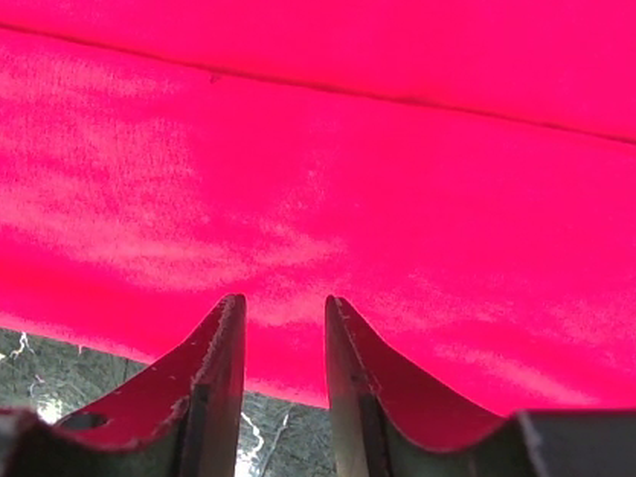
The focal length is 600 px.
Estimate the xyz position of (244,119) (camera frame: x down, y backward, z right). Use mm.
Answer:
(-37, -185, -23)

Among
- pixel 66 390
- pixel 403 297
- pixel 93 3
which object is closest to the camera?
pixel 93 3

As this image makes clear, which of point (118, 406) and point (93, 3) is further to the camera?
point (93, 3)

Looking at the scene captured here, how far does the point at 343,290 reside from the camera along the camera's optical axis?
202mm

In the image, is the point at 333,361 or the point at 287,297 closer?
the point at 333,361

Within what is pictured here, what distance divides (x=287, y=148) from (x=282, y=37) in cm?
3.4

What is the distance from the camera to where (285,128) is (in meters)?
0.186

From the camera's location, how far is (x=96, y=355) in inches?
8.70

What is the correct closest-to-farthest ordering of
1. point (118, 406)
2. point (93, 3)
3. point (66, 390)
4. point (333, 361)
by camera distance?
point (118, 406) → point (333, 361) → point (93, 3) → point (66, 390)

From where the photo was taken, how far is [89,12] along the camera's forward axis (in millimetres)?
176

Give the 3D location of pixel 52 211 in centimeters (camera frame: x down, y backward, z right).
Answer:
(-0.9, -19.8, -9.0)

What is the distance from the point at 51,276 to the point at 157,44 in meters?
0.090

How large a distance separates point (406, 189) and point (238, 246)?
0.058 metres

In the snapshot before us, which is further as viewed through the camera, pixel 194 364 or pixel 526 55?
pixel 526 55

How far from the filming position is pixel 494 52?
178 mm

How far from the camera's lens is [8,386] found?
0.226 metres

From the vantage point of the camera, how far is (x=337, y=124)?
185mm

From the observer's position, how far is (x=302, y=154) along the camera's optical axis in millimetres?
188

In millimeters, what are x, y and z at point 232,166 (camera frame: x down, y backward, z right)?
(-23, -191, -28)

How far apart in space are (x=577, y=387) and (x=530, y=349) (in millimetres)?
22

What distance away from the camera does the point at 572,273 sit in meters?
0.199

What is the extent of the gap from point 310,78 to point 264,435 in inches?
5.35

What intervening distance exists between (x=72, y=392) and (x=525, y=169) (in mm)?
183
